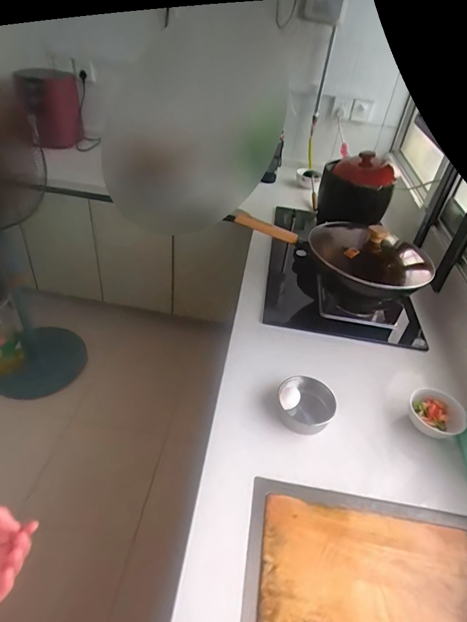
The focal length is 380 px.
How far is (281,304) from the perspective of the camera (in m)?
2.112

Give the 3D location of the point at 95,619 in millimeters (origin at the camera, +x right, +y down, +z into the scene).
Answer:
(-425, 954, 1183)

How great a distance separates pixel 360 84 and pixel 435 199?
76.5cm

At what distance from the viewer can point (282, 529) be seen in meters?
0.623

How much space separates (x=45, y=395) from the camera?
178.8 cm

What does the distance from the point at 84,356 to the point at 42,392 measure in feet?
0.807

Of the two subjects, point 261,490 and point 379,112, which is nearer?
point 261,490

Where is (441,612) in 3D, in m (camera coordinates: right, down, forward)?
(0.301, 0.438, 0.556)

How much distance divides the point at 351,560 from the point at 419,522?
0.145 m

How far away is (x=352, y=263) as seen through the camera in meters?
1.040

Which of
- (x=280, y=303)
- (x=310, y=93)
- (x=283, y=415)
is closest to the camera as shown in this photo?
(x=283, y=415)

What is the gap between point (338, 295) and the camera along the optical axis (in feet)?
3.424

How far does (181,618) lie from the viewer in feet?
1.708

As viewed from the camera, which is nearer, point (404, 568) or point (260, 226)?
point (404, 568)

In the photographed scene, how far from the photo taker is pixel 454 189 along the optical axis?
1220mm

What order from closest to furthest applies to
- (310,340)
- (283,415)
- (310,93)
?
(283,415) → (310,340) → (310,93)

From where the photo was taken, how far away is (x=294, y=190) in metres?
1.796

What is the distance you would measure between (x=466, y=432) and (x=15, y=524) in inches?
30.09

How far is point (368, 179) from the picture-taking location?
1.285 metres

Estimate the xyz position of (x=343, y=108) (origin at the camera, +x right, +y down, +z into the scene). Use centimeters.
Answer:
(50.9, -93.6, 177.2)

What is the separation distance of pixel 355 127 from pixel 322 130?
14.9 cm

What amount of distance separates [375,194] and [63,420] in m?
1.607

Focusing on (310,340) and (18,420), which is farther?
(18,420)
